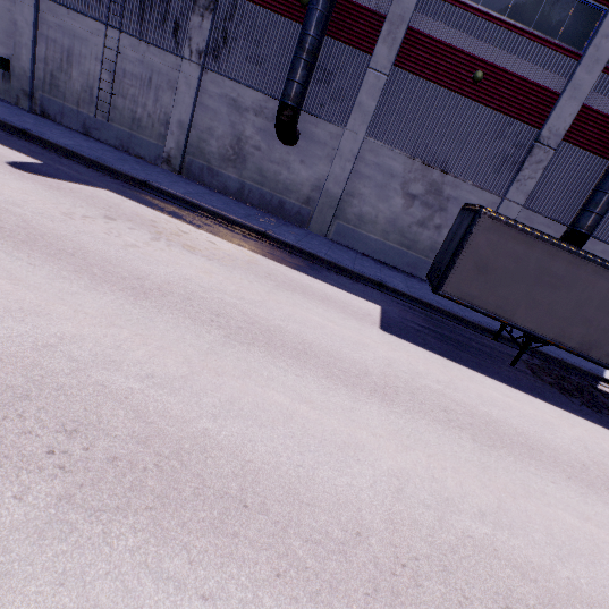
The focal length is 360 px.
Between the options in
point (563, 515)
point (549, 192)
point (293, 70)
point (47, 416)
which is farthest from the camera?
point (549, 192)

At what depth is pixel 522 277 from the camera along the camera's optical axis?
34.7 ft

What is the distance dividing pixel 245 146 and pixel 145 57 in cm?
586

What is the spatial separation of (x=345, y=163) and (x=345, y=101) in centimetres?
261

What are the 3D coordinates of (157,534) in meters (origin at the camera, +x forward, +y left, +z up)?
(3.20, 1.30, -2.05)

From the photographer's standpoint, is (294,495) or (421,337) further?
(421,337)

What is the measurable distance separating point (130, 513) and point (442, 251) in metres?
11.9

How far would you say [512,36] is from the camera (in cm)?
1502

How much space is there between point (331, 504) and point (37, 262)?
6.48m

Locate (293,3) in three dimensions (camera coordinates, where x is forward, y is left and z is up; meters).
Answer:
(16.22, 0.41, 12.69)

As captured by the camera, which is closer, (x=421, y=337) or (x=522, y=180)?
(x=421, y=337)

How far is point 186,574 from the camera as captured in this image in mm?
2981

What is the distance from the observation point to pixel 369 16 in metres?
15.8

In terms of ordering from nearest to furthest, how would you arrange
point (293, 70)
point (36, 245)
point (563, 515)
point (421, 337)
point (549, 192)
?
point (563, 515), point (36, 245), point (421, 337), point (293, 70), point (549, 192)

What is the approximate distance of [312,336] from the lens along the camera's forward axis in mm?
8084

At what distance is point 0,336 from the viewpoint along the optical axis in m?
4.82

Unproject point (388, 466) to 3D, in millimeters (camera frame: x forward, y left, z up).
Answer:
(5018, -1215, -2337)

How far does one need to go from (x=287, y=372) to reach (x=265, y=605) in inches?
144

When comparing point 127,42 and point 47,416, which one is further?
point 127,42

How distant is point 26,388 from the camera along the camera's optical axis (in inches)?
165

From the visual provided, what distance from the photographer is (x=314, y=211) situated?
1836cm

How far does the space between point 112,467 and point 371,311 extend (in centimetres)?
875

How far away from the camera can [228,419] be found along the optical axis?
482cm
